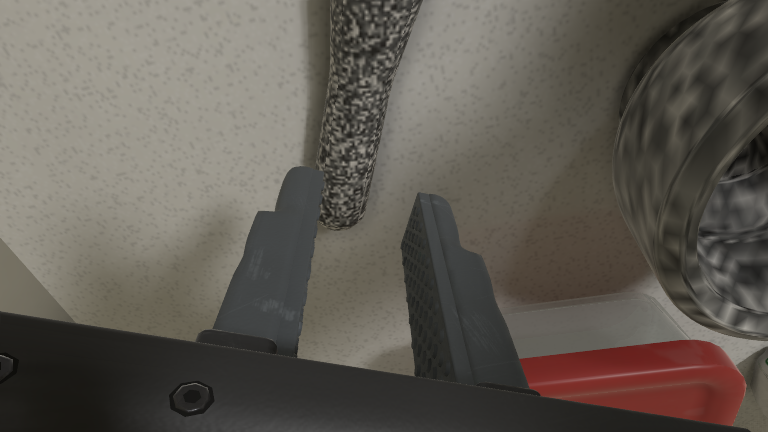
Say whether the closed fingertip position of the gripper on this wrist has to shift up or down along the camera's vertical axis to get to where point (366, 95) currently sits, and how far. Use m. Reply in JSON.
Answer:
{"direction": "up", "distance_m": 0.046}

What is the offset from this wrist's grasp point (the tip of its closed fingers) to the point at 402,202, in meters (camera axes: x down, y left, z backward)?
(-0.005, -0.016, -0.109)

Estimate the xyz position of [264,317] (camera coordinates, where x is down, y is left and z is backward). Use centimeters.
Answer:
(1.8, 2.1, -8.7)

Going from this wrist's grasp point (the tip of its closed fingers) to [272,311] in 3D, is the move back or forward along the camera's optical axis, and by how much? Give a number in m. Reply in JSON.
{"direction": "back", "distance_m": 0.064}

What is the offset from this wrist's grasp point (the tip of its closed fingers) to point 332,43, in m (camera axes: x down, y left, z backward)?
(-0.064, 0.014, -0.039)

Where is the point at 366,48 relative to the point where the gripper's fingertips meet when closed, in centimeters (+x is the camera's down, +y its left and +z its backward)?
(-6.0, 0.0, -3.1)

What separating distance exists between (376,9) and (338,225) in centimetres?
10.1

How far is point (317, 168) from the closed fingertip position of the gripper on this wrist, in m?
0.080

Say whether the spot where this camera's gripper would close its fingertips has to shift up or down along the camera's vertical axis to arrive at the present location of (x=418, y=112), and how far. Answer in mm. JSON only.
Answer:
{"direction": "up", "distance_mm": 46}

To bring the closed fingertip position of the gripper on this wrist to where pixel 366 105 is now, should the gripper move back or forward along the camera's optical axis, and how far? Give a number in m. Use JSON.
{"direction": "forward", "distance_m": 0.048}

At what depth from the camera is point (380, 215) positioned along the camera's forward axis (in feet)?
0.875

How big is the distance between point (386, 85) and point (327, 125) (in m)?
0.031

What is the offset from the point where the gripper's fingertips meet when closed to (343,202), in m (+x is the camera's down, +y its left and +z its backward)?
(-0.004, 0.013, -0.076)

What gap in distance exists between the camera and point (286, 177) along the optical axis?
5.41 inches

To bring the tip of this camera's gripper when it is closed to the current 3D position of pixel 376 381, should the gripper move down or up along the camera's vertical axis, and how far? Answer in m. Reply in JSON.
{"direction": "down", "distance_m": 0.024}

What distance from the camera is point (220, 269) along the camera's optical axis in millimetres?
287

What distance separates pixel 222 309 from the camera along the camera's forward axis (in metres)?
0.087

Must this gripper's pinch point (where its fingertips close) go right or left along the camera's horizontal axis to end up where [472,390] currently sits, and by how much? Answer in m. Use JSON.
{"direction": "right", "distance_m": 0.018}

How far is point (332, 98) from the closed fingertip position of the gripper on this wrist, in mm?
70

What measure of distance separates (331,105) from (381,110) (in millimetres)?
21
